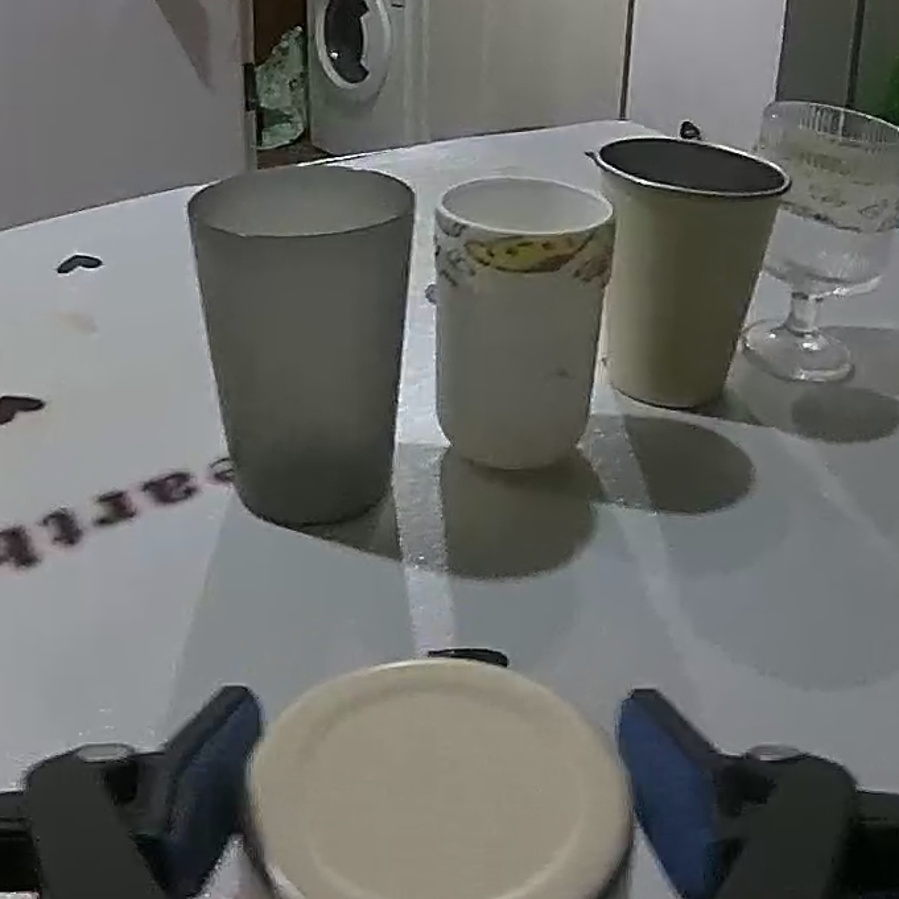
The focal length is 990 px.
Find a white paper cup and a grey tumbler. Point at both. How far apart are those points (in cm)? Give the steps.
White paper cup: at (520, 246), depth ≈ 31.7 cm
Grey tumbler: at (300, 258), depth ≈ 28.9 cm
Gap in the image plane ≈ 6.9 cm
Depth gap = 31.7 − 28.9 = 2.8 cm
Straight-line distance = √(gap in the image plane² + depth gap²) = √(6.9² + 2.8²) = 7.4 cm
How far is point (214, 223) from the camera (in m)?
0.316
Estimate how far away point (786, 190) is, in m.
0.369
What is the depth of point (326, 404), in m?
0.325
